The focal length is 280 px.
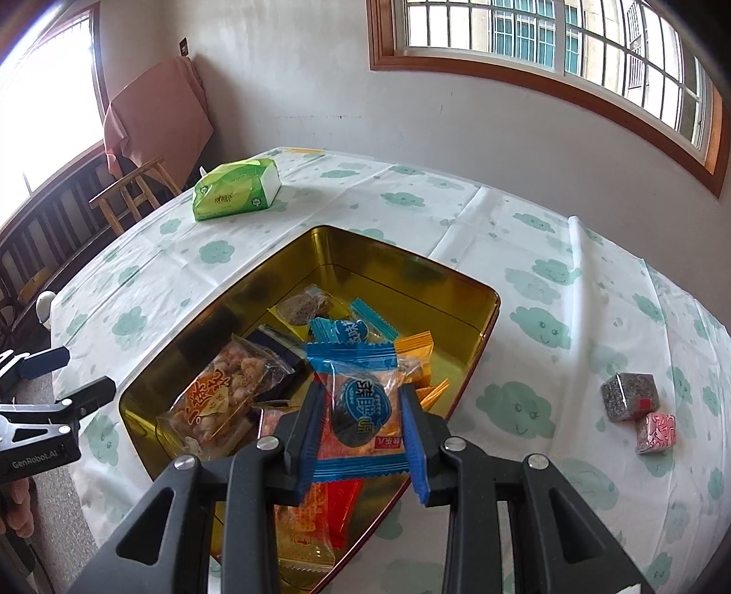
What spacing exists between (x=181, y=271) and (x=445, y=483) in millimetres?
363

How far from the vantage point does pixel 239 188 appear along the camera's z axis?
14.06 inches

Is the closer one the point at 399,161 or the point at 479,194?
the point at 479,194

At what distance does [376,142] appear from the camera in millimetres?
1120

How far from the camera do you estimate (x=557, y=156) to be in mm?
702

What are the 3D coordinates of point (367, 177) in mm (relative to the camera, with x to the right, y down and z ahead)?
(12, -238, 443)

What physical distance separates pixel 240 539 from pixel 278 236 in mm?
334

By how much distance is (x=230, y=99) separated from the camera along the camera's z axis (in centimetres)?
137.0

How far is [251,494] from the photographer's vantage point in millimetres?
54

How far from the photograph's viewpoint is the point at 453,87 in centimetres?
75.8

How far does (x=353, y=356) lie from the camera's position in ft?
0.416

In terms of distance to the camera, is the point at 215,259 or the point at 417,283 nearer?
the point at 417,283

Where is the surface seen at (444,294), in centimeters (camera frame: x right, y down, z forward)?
(6.8, -1.7, 21.9)

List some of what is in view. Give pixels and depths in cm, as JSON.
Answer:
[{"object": "blue-wrapped cookie packet", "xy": [363, 407], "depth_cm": 10.4}, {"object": "gold tin", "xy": [479, 293], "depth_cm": 19.4}, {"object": "tablecloth", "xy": [524, 256], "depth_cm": 28.9}]

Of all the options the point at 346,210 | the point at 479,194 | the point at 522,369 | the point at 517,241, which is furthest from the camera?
the point at 479,194

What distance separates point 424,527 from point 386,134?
52.24 inches

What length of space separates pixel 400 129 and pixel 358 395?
1.245 meters

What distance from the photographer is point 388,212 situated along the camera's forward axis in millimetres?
355
